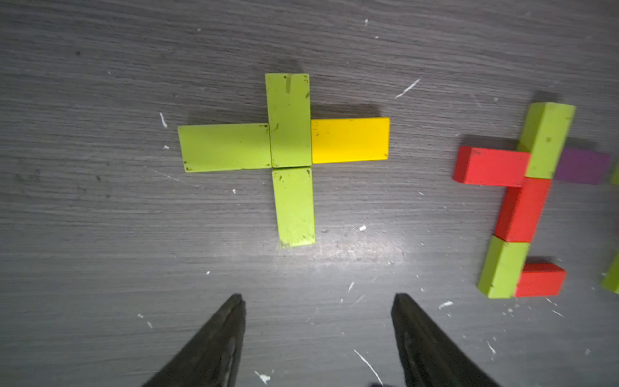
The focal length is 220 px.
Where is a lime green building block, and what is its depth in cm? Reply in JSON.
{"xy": [549, 116], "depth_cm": 17.7}
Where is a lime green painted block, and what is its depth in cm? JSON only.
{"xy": [233, 147], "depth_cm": 15.4}
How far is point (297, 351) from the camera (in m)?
0.219
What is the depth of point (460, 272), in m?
0.226
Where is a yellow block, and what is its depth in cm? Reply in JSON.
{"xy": [347, 139], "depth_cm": 16.4}
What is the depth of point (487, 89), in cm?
18.3
